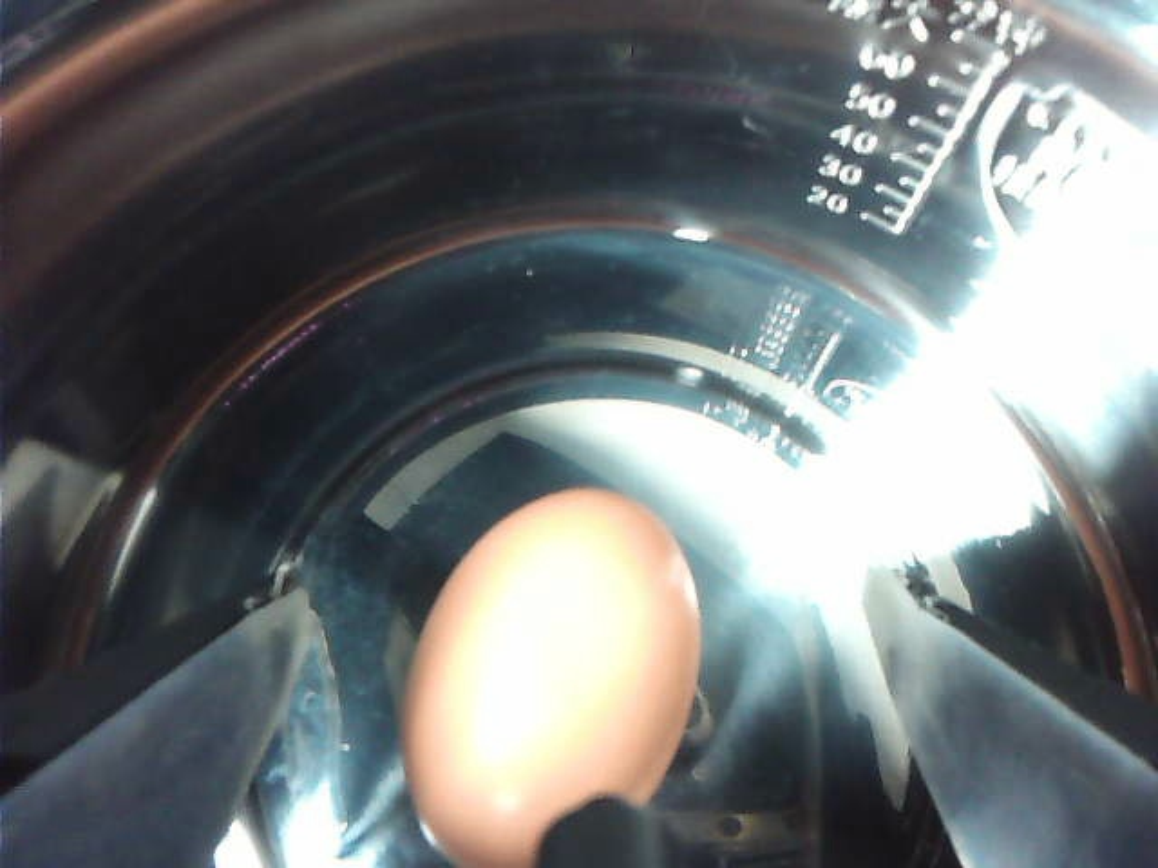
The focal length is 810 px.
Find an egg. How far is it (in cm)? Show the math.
Location: (552, 671)
Edge pixels: (409, 678), (697, 678)
Size in pixels = 697 - 409 = 288 px
Real size ≈ 4.1 cm
Depth = focal length × real size / size in pixels = 810 × 4.1 / 288 = 11.5 cm
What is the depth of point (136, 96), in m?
0.106
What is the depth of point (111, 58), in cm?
10.0
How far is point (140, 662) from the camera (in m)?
0.094
